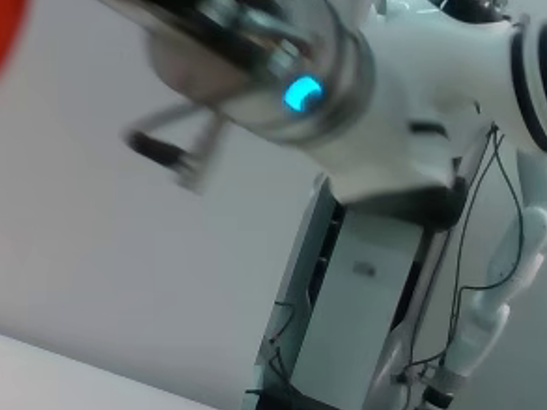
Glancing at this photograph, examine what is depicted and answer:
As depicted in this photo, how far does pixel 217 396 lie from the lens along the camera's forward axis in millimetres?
809

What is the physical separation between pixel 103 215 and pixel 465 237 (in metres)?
1.860

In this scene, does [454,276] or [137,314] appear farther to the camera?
[454,276]

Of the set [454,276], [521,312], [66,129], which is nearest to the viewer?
[66,129]

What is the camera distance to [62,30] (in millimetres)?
785

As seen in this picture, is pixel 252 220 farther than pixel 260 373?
No

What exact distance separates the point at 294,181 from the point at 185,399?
169 mm

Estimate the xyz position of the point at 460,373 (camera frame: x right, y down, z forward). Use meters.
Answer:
(0.378, 0.346, 2.376)

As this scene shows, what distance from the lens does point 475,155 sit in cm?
246.3

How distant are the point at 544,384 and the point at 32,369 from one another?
238.7 cm

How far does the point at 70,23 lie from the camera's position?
2.572 feet

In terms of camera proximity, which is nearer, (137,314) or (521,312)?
(137,314)

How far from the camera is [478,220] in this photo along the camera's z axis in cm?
256.7

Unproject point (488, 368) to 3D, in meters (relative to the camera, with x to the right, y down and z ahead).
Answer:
(0.538, 0.413, 2.949)

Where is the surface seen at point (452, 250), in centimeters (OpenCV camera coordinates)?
(39.7, 10.2, 259.1)

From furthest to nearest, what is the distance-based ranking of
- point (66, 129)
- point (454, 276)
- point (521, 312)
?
point (521, 312)
point (454, 276)
point (66, 129)

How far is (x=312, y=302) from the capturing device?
8.611 feet

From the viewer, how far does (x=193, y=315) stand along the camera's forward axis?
803 millimetres

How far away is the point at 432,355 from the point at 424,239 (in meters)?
0.272

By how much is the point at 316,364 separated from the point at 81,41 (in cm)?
190.1

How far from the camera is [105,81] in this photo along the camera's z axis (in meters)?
0.787

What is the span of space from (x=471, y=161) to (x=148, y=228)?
68.74 inches

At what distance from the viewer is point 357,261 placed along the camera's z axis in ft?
8.446
